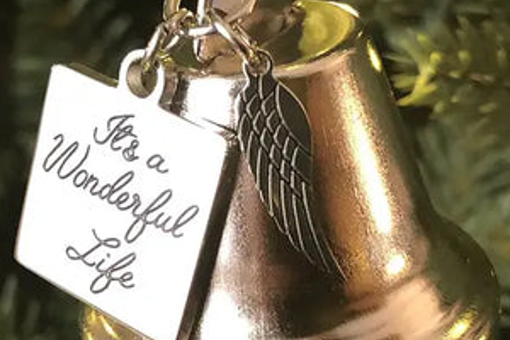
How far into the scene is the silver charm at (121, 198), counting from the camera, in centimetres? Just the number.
15
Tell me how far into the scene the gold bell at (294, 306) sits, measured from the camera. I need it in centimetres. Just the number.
15
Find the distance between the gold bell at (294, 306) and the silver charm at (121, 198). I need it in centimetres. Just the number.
2
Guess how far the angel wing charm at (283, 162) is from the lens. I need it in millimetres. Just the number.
142
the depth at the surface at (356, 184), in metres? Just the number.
0.15
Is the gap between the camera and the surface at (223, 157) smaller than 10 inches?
Yes
